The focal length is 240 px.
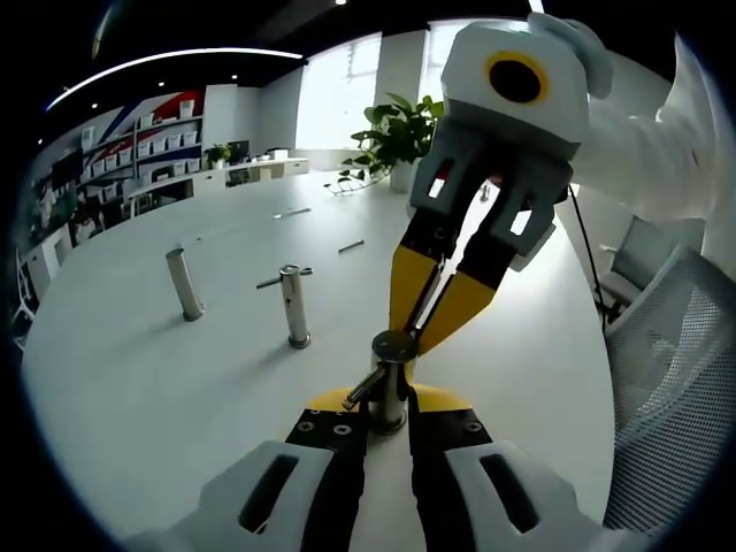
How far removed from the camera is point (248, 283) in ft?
0.782

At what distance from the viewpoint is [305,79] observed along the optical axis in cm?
310.2

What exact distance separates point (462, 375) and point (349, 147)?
3.602 metres

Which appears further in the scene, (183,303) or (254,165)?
(254,165)

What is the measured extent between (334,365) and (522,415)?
5.47 inches

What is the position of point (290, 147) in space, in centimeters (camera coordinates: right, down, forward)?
(-176.5, -252.2, 386.2)

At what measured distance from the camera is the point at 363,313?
0.217 metres

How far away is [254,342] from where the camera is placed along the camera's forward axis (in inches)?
6.67

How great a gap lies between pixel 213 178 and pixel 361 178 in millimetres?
2577

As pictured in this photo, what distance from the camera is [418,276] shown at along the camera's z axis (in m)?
0.112

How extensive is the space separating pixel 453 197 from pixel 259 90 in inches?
251.96

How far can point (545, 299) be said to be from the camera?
26.8 cm

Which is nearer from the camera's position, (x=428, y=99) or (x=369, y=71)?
(x=428, y=99)

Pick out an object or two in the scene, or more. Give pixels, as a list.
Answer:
- cotter pin [358, 389]

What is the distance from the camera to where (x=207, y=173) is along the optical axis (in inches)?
80.00

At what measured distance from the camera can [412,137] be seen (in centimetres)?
68.6

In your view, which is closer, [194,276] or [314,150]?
[194,276]

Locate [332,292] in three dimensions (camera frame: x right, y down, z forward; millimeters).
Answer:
(-51, 11, 240)
